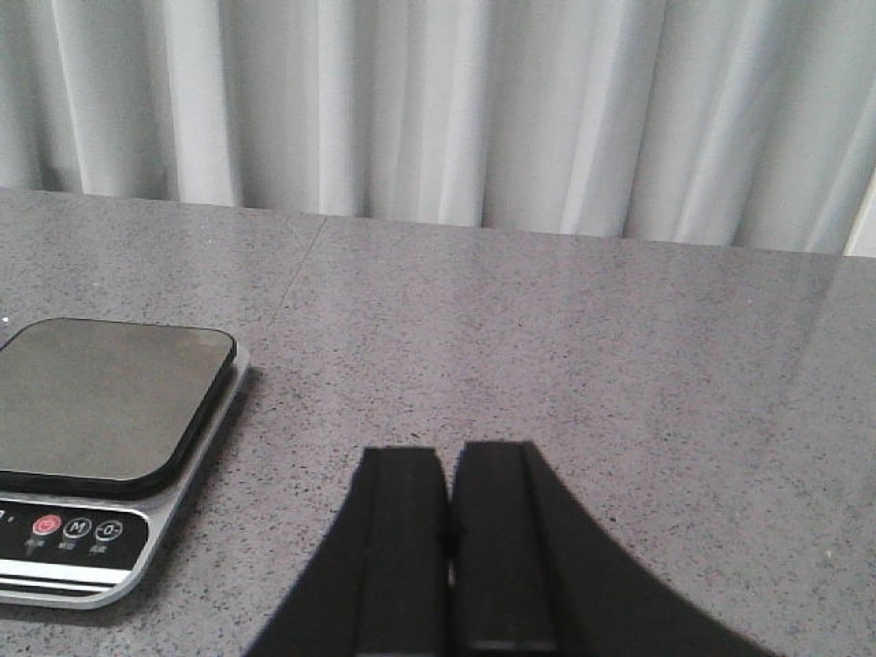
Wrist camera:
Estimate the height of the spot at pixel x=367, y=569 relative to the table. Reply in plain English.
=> It's 21.0 centimeters up.
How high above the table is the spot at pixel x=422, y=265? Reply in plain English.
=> It's 0.0 centimeters up.
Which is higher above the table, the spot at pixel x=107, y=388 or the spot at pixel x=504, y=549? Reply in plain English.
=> The spot at pixel x=504, y=549 is higher.
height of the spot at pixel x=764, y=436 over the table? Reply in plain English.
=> It's 0.0 centimeters up.
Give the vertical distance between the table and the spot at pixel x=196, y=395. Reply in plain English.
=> It's 3.6 centimeters up.
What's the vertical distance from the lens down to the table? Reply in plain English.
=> It's 27.6 centimeters up.
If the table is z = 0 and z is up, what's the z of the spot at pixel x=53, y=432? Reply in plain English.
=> Its height is 3.6 centimeters.
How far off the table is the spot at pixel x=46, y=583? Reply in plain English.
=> Its height is 2.1 centimeters.
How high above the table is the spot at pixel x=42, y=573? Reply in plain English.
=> It's 2.2 centimeters up.
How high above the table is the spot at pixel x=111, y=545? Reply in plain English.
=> It's 2.2 centimeters up.
